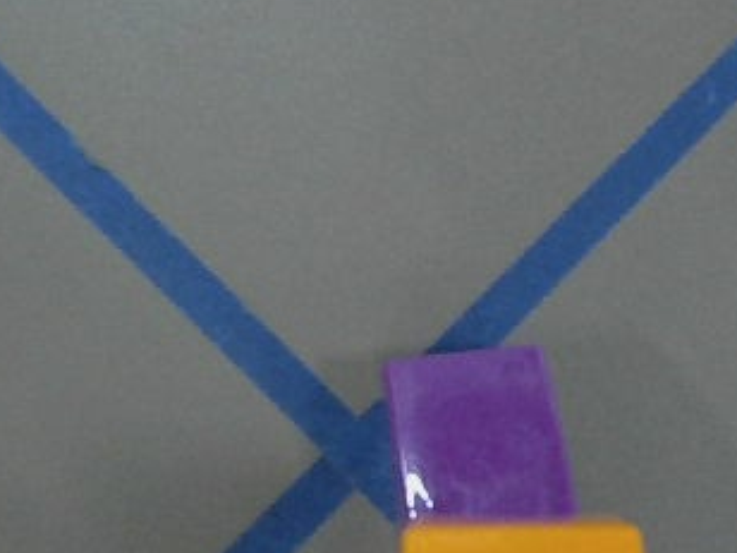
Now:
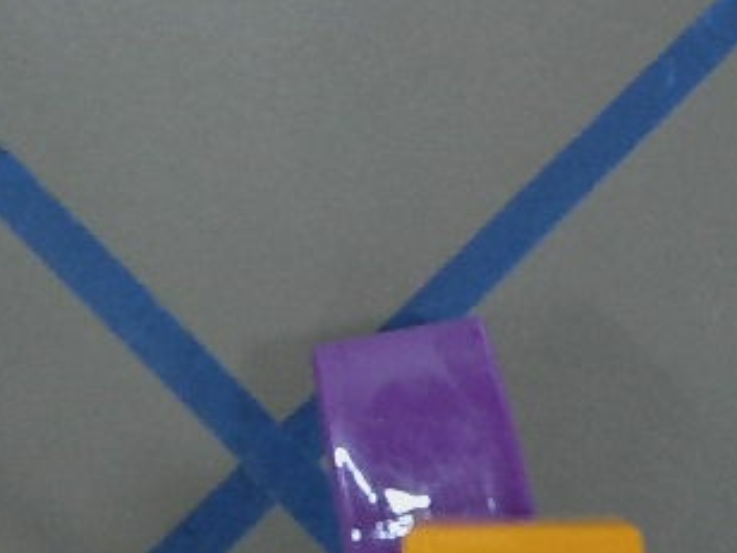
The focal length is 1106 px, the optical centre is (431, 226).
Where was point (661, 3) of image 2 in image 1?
[702, 27]
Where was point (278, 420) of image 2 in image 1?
[357, 414]
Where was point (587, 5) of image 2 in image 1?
[633, 30]
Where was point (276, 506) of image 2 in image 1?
[356, 493]
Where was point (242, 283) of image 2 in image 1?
[322, 289]
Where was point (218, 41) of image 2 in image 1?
[296, 67]
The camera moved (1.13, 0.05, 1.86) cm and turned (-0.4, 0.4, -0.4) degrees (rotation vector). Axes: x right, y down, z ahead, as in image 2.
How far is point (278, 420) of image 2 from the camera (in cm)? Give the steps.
Match in image 1: (357, 414)
Lens distortion: small
Without the rotation = (357, 414) rotated by (0.4, -0.4, 0.4) degrees = (348, 406)
Shift in x = 348 - 278 = 70 px
Pixels from centre = 348 - 431 = -83 px
Depth = (focal length × move right - pixels from centre × move ahead) / shift = (1106 × 1.13 - (-83) × 1.86) / 70 = (1249.78 - (-154.38)) / 70 = 1404.16 / 70 = 20.1 cm
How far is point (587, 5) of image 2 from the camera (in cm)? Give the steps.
Match in image 1: (633, 30)
Lens distortion: small
Without the rotation = (633, 30) rotated by (0.4, -0.4, 0.4) degrees = (627, 24)
Shift in x = 627 - 587 = 40 px
Pixels from centre = 627 - 431 = 196 px
Depth = (focal length × move right - pixels from centre × move ahead) / shift = (1106 × 1.13 - 196 × 1.86) / 40 = (1249.78 - 364.56) / 40 = 885.22 / 40 = 22.1 cm
